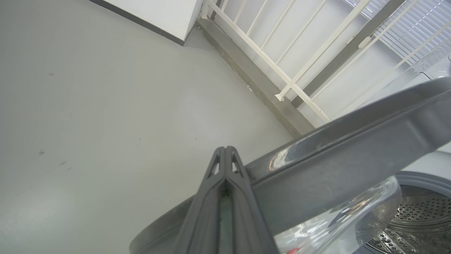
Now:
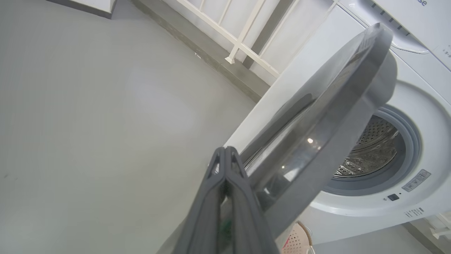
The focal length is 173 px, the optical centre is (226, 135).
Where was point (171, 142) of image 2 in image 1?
[206, 164]
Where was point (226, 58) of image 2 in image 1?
[276, 95]
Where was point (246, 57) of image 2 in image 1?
[296, 97]
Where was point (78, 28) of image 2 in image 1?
[154, 48]
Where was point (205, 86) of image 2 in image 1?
[250, 117]
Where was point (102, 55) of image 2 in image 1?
[167, 73]
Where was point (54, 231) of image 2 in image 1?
[80, 223]
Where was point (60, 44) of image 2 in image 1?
[137, 59]
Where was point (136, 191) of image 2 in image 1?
[162, 205]
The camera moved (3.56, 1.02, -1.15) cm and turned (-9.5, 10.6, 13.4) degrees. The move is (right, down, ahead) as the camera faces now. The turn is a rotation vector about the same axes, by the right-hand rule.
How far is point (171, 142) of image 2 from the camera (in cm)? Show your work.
In image 1: (206, 164)
Lens distortion: small
Without the rotation = (206, 164) rotated by (9.5, -10.6, -13.4) degrees = (177, 143)
Shift in x = 177 - 171 = 6 px, too small to triangulate
Depth by eye ≈ 82.6 cm
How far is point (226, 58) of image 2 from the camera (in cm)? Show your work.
In image 1: (276, 95)
Lens distortion: small
Without the rotation = (276, 95) rotated by (9.5, -10.6, -13.4) degrees = (231, 58)
Shift in x = 231 - 226 = 5 px, too small to triangulate
Depth by eye ≈ 138.5 cm
